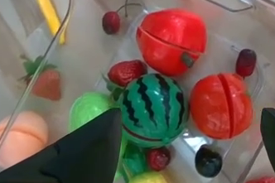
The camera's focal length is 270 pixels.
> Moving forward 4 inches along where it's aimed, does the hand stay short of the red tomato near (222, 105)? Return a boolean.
false
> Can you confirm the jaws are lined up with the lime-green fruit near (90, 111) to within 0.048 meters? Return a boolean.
false
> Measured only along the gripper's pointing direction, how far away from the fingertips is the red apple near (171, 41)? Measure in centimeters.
11.7 centimeters or so.
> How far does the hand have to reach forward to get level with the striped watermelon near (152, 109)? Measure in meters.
Approximately 0.089 meters.
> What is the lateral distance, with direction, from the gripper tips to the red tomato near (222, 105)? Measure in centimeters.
From here, 2.6 centimeters right.
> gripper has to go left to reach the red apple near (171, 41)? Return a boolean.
true
